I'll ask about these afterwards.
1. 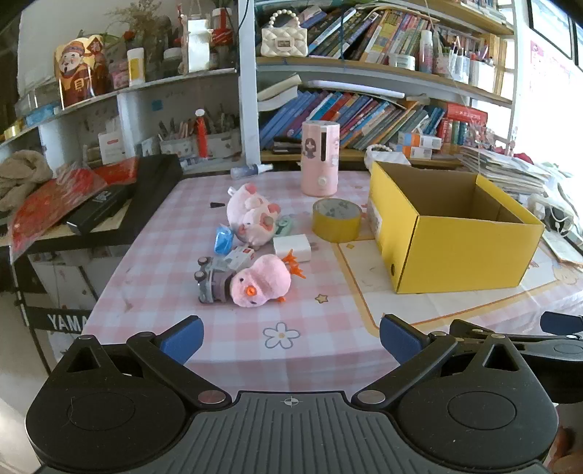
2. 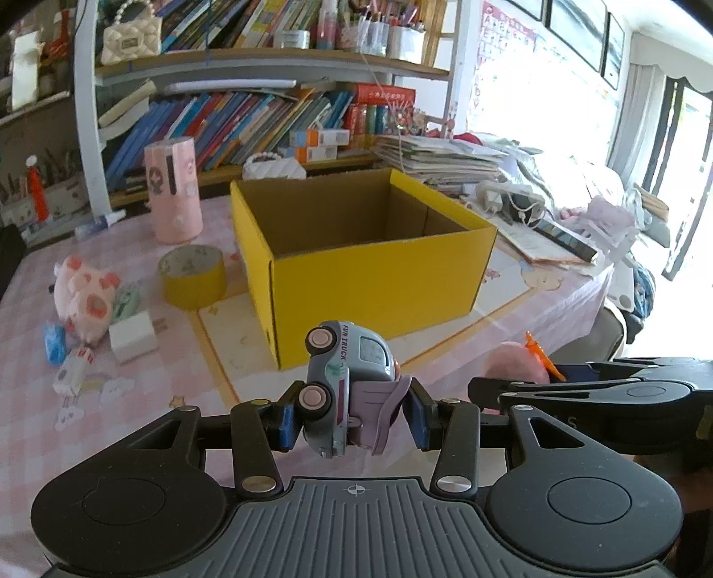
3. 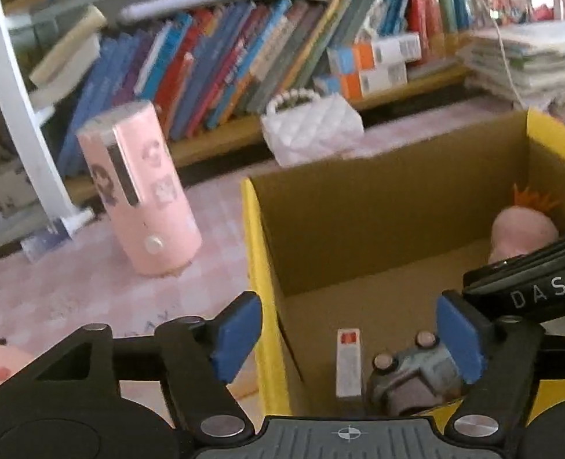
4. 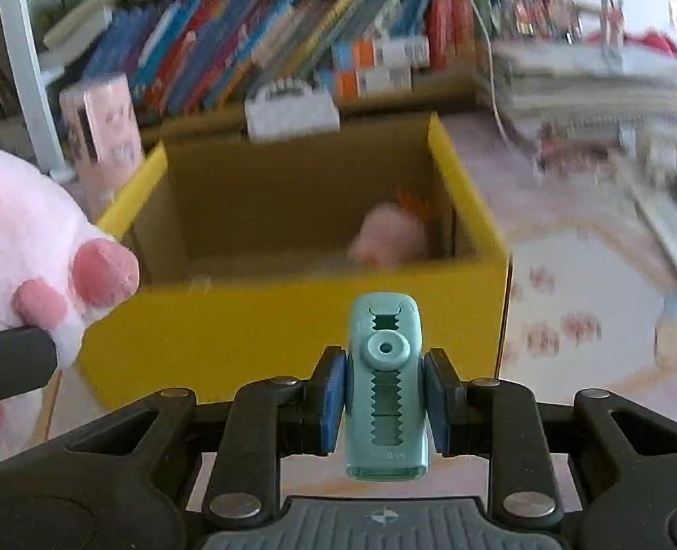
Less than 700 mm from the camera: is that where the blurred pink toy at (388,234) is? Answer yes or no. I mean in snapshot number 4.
yes
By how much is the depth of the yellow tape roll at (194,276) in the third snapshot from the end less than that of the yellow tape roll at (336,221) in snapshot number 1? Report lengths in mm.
89 mm
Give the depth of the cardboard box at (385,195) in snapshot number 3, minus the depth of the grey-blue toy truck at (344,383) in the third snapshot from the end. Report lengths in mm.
194 mm
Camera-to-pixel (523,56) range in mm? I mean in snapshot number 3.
466 mm
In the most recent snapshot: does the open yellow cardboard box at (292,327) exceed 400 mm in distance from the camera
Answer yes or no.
no
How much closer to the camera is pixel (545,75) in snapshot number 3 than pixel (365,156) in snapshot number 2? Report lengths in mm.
371 mm
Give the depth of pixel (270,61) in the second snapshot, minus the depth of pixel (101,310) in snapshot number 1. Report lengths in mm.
294 mm
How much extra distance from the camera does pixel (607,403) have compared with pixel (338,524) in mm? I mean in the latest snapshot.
24 mm
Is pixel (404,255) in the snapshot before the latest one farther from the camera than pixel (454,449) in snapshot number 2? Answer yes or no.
yes
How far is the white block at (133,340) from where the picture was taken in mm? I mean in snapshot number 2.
277 mm
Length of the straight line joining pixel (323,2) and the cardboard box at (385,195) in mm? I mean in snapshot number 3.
448 mm
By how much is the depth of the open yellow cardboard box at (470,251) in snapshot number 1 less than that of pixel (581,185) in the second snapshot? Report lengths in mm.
1393 mm
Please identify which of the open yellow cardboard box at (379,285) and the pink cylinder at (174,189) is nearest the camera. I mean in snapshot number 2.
the open yellow cardboard box
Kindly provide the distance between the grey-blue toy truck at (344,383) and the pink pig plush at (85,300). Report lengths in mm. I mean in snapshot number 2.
315 mm
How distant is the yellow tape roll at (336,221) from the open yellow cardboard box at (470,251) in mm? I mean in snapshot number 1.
211 mm
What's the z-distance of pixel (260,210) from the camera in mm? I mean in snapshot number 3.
306 mm
